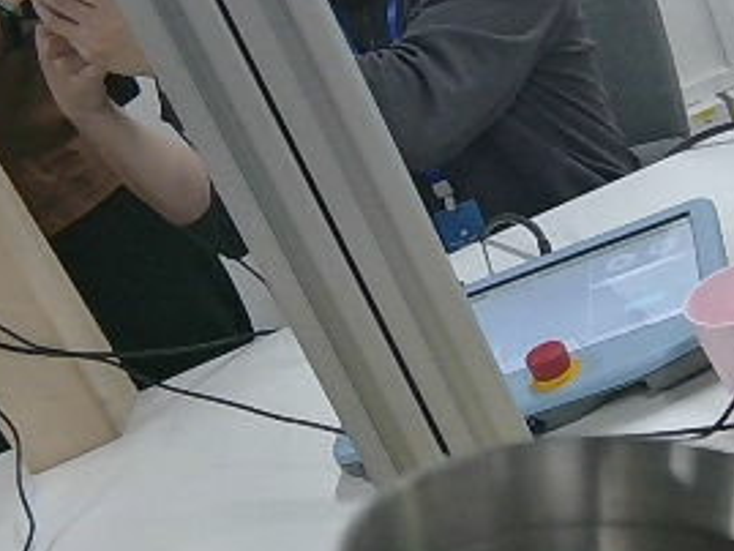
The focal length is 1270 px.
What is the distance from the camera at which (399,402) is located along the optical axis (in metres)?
0.48

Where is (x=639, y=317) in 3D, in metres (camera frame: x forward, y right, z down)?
(0.854, 0.186, 0.029)

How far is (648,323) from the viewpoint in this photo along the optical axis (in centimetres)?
84.1

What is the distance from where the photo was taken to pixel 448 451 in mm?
489

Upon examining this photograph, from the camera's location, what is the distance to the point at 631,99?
1.55m

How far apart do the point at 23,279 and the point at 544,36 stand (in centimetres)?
54.4

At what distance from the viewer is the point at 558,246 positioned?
110.3cm

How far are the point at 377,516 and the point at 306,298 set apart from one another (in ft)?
0.63

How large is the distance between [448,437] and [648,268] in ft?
1.54

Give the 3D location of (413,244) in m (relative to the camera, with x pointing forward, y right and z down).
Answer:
(0.459, 0.017, -0.011)

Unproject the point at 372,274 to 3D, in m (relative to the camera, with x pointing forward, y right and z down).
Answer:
(0.463, 0.002, -0.001)

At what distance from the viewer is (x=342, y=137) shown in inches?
17.54

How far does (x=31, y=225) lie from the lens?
1.19 metres

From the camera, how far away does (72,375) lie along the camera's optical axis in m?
1.16

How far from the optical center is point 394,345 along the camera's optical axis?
0.48m
